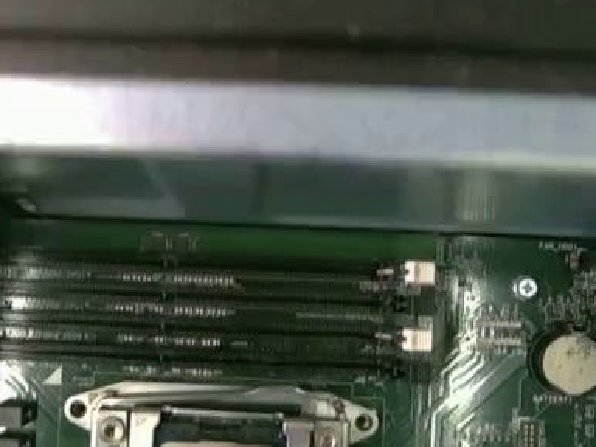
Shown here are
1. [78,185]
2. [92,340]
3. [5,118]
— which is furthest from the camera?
[92,340]

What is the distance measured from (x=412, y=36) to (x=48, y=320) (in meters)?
0.171

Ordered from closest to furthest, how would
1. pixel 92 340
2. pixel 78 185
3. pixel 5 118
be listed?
pixel 5 118 → pixel 78 185 → pixel 92 340

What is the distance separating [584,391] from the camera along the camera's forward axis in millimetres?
209

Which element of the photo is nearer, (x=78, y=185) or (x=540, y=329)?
(x=78, y=185)

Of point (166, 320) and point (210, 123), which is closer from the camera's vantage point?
point (210, 123)

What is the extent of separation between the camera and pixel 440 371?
0.676 feet

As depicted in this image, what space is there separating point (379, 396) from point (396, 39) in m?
0.165

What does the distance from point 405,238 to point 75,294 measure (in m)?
0.110

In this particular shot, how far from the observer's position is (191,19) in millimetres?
56

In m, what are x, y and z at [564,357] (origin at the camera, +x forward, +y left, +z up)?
(0.205, -0.085, -0.043)

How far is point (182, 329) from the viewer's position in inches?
7.77

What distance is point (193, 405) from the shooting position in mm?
194

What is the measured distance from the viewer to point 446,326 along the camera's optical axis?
8.19 inches

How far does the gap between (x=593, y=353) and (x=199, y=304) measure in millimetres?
128

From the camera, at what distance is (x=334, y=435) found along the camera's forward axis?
19.4 cm

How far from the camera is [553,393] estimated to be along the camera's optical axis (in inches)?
8.24

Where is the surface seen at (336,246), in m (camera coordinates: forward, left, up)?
(0.205, -0.012, -0.008)

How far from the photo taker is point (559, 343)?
205 millimetres

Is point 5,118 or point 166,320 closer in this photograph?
point 5,118

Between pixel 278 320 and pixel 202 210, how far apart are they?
46 mm

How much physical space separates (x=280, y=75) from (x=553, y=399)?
189 millimetres

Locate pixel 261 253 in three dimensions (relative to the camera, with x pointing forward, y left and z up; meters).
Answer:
(0.203, 0.012, -0.010)
